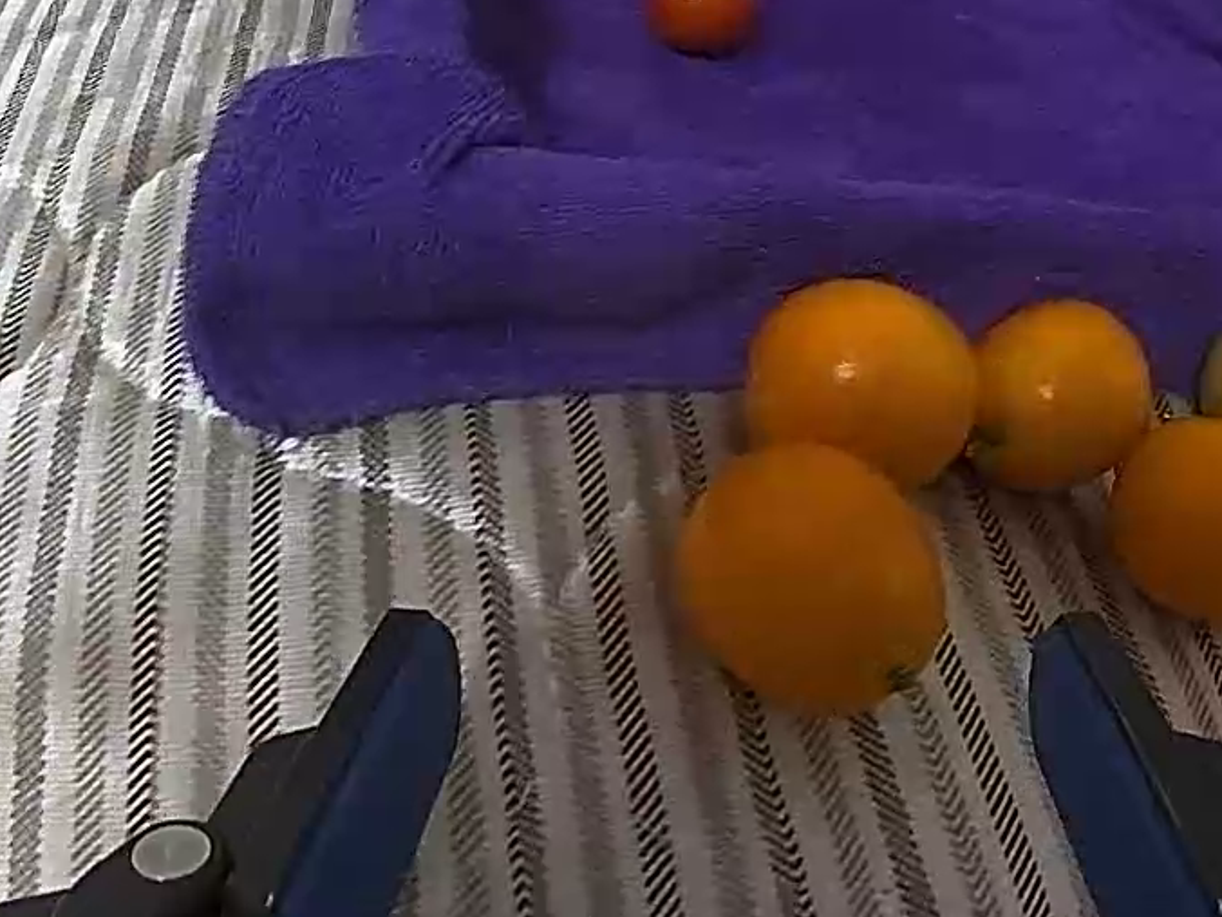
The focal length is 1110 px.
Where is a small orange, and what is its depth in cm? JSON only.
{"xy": [810, 588], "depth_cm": 13.0}
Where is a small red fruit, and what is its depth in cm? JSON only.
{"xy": [698, 0], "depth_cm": 22.7}
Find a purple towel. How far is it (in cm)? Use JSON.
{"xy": [1031, 66], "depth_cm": 27.3}
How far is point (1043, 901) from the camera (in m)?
0.13
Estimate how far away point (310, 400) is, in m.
0.15
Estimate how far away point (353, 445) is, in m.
0.15
